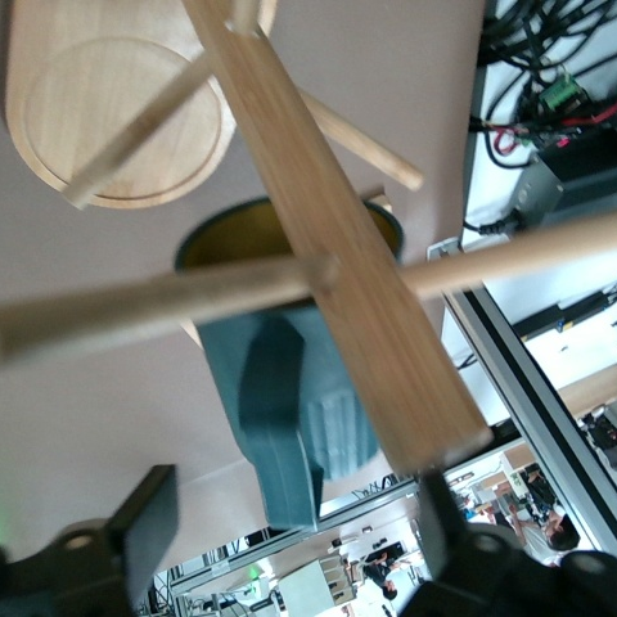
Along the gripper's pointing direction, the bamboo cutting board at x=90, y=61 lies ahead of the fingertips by 13.4 cm.
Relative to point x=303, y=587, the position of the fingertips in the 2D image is higher.
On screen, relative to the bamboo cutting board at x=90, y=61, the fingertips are lower.
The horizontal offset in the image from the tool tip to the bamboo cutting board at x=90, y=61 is 12.5 cm left.
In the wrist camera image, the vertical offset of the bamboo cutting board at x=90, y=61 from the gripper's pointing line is 19.5 cm up.
